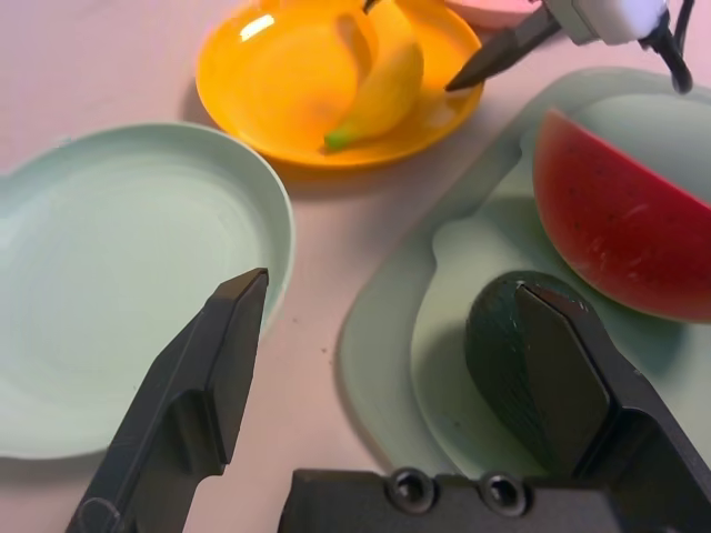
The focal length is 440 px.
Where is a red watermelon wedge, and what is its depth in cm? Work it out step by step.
Location: (633, 233)
Edge pixels: (589, 282), (655, 174)
Size in pixels = √((655 - 589)² + (282 - 174)²) = 127 px
True size ≈ 5.7 cm
Distance = focal length × true size / size in pixels = 440 × 5.7 / 127 = 19.7 cm
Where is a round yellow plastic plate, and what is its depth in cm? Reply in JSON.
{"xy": [282, 67], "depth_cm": 33.6}
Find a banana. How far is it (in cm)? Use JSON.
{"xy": [389, 91], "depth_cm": 28.2}
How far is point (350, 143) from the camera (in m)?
0.281
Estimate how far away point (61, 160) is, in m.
0.271
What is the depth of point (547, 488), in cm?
6.1
